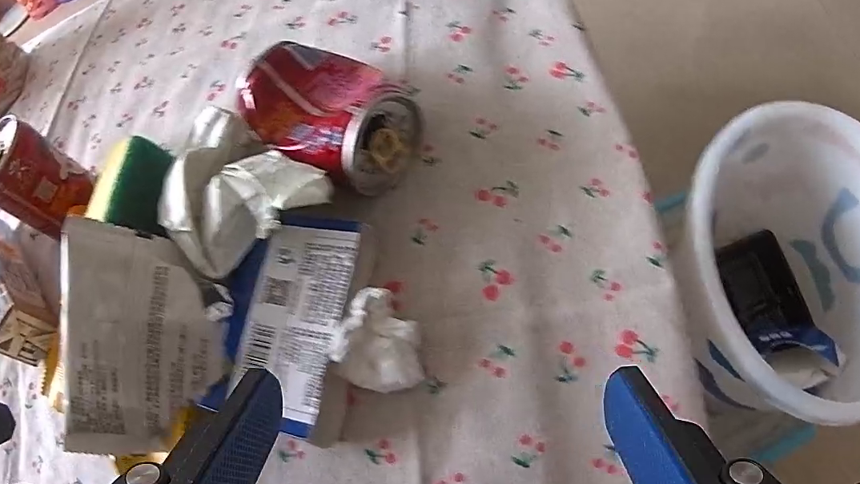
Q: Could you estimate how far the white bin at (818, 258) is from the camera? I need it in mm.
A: 317
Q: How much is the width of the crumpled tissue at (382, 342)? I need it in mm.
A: 35
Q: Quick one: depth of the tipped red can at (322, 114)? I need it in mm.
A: 212
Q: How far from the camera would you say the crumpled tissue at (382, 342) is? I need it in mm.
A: 185
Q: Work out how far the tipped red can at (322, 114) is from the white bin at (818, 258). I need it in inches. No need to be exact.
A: 15
